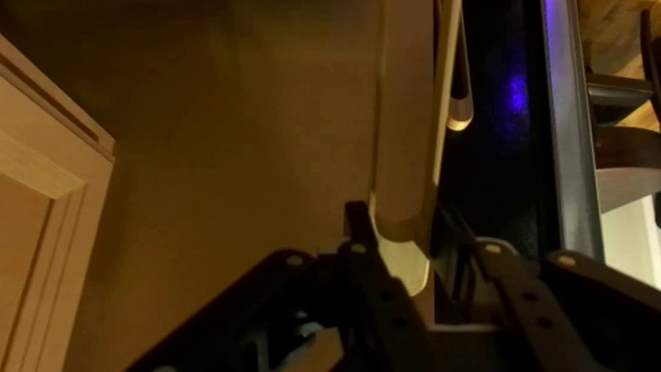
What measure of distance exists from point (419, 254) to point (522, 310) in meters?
0.08

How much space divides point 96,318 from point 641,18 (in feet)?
8.10

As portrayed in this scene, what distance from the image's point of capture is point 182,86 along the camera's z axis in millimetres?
443

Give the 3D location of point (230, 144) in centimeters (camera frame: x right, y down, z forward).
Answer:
(-9.7, -4.0, 42.3)

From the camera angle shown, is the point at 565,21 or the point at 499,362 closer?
the point at 499,362

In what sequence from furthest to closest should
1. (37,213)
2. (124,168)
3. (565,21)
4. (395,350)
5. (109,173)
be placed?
(565,21), (124,168), (109,173), (37,213), (395,350)

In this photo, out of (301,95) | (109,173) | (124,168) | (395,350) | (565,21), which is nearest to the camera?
(395,350)

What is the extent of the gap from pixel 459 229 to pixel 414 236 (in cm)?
2.8

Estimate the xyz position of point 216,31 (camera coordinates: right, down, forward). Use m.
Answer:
(-0.121, -0.164, 0.468)

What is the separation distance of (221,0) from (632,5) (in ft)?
7.12

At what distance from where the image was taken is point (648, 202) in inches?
135.03

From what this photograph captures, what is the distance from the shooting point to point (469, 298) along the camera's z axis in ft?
0.43

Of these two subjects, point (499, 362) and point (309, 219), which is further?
point (309, 219)

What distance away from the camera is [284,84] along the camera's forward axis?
448mm

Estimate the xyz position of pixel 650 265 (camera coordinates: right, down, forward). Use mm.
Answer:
(2366, 591, 3261)

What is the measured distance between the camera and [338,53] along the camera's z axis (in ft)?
1.52

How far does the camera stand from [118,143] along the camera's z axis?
0.42m

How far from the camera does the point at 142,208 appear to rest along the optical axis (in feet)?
1.30

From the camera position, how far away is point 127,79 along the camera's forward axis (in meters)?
0.44

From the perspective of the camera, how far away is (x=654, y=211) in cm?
327.6

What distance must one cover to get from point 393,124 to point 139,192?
0.31 meters

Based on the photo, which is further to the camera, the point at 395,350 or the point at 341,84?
the point at 341,84

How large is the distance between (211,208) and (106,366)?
15.6cm
